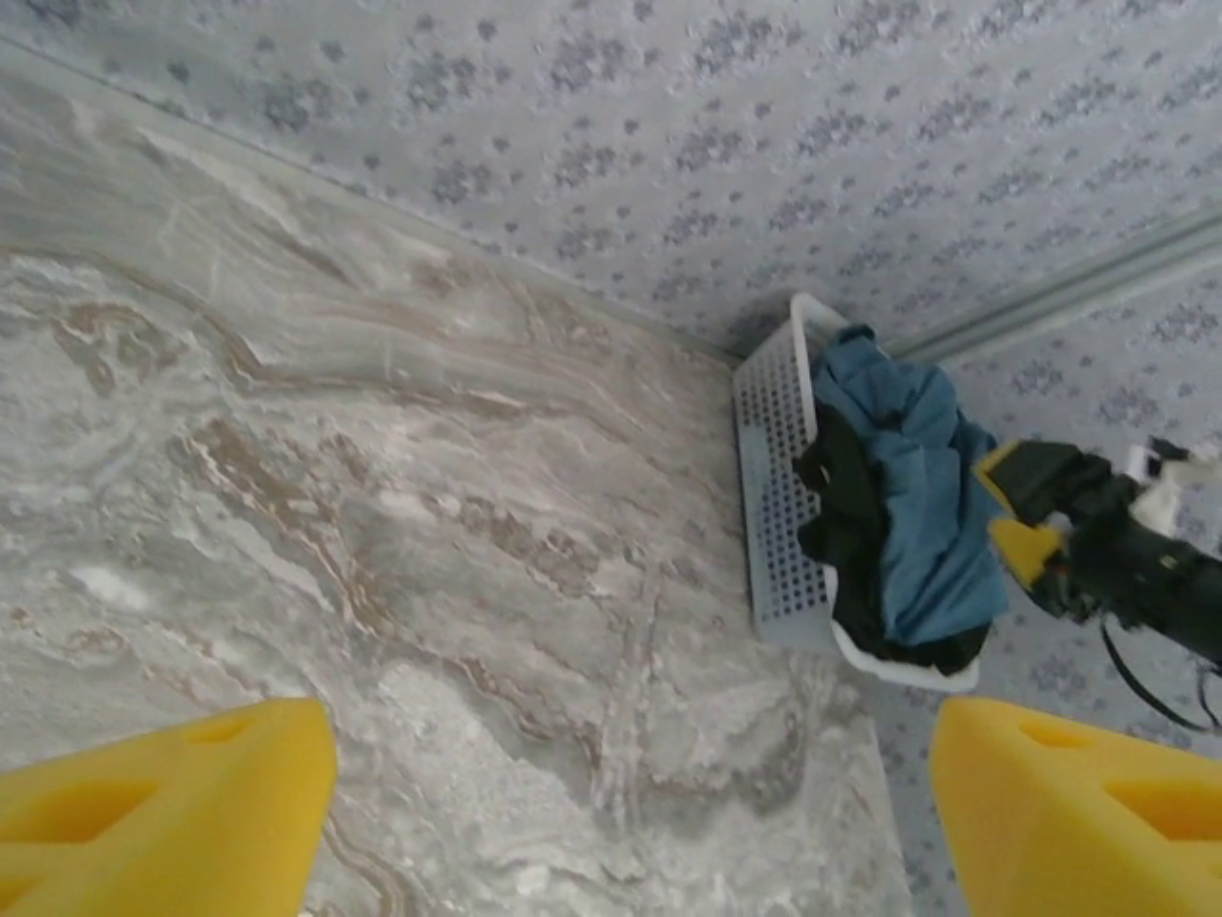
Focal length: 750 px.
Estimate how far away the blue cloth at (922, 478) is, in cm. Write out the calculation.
Real size: about 23.5 cm
Opposite edges: (887, 357), (967, 628)
Apparent size = sqrt((967 - 887)^2 + (628 - 357)^2) = 283 px
Distance = focal length * real size / apparent size = 750 * 23.5 / 283 = 62.3 cm
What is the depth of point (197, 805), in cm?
6.7
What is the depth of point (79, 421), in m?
0.338
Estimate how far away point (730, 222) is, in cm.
60.4
